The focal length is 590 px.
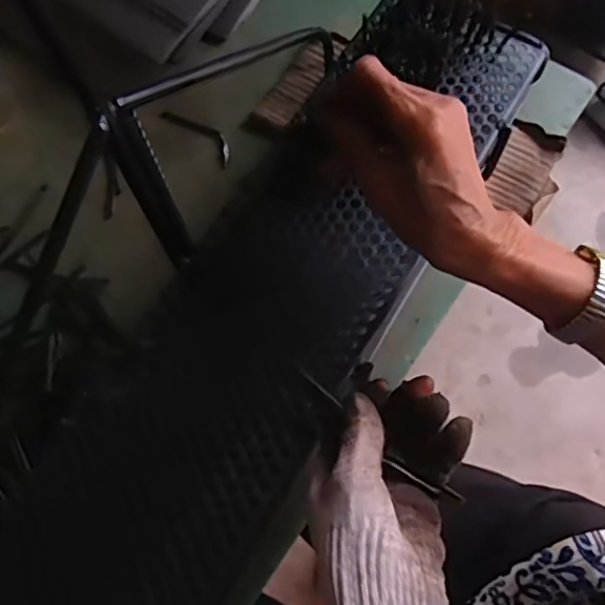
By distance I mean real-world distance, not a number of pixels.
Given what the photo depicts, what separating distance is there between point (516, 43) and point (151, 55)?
310 millimetres

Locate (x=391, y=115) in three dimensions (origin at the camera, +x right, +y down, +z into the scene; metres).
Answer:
(0.047, -0.099, 0.310)

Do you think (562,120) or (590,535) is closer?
(590,535)

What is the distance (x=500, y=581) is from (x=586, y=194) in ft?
3.13

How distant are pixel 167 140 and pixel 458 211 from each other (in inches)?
12.51

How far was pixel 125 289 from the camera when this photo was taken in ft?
1.59

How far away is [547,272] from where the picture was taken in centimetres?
33.2

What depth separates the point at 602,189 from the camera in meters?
1.19

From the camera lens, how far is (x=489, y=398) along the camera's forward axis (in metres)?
1.05

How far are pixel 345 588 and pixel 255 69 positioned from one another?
46.5cm

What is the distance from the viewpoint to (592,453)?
1.03m

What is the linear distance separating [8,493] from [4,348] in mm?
114

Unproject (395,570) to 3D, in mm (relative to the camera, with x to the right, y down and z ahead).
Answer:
(44, 128, 280)

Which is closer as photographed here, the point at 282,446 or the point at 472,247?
the point at 472,247

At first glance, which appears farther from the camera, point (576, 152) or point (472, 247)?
point (576, 152)

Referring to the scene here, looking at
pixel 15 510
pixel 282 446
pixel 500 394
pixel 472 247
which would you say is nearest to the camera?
pixel 472 247

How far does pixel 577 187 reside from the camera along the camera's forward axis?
1182 millimetres

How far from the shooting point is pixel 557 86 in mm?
558

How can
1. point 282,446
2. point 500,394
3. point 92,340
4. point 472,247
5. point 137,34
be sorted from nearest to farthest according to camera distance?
point 472,247, point 282,446, point 92,340, point 137,34, point 500,394

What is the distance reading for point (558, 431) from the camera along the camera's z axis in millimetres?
1039

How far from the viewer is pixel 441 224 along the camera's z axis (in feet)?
1.05

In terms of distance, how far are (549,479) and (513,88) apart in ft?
2.56

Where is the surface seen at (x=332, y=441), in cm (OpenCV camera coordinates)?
(1.8, 8.4, 35.4)
